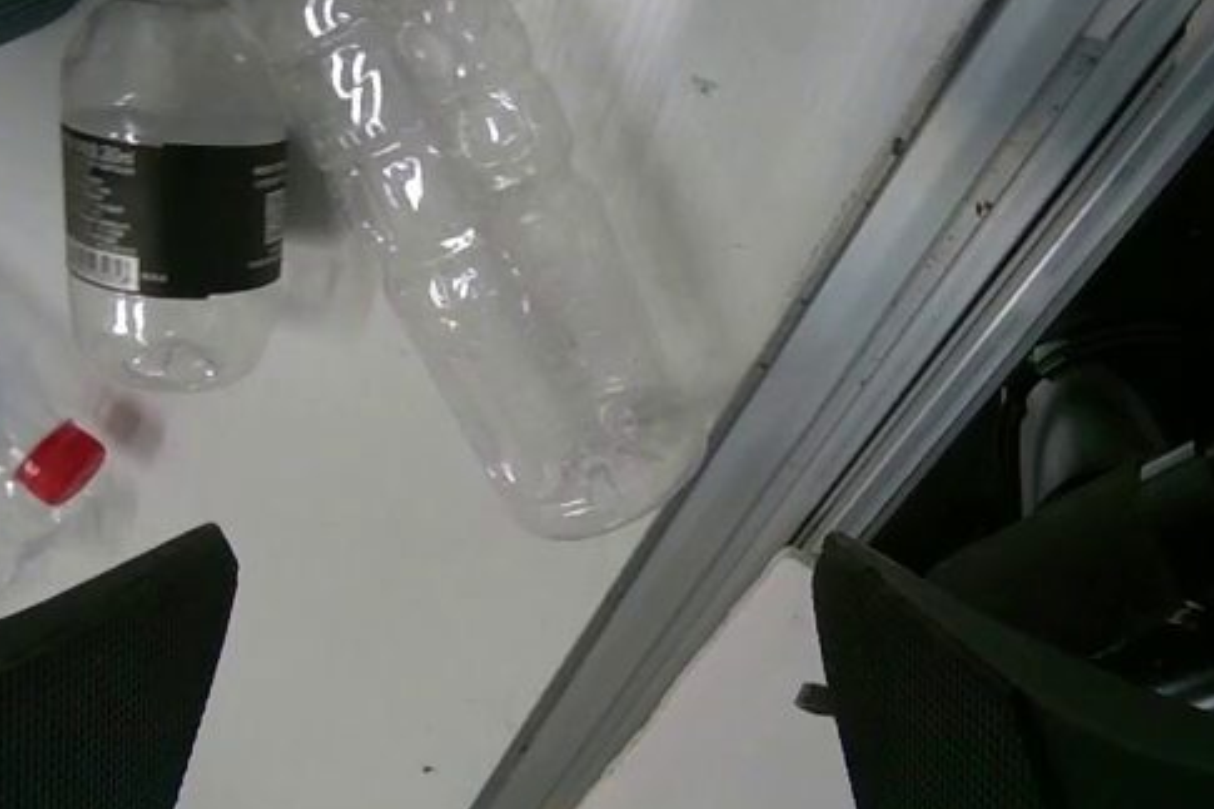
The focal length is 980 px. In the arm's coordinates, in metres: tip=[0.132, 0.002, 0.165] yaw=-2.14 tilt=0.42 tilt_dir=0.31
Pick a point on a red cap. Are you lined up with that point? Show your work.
Red cap: at (68, 457)
Going straight down, the gripper lands at: (727, 176)
Error right in the picture ≈ -0.250 m
Error up in the picture ≈ -0.141 m
Picture right, in the arm's axes = (cos(yaw), sin(yaw)) = (cos(-2.14), sin(-2.14)) = (-0.539, -0.842)
Picture up, in the arm's axes = (-sin(yaw), cos(yaw)) = (0.842, -0.539)
Move = error right * picture right + error up * picture up = -0.250 * (-0.539, -0.842) + (-0.141) * (0.842, -0.539) = (0.016, 0.286) m
New position = tip + move = (0.132, 0.002) + (0.016, 0.286) = (0.148, 0.288) m
Distance to move = sqrt(0.016^2 + 0.286^2) = 0.286 m
Lined up (within 0.02 m)? 0.286 >= 0.02, so no
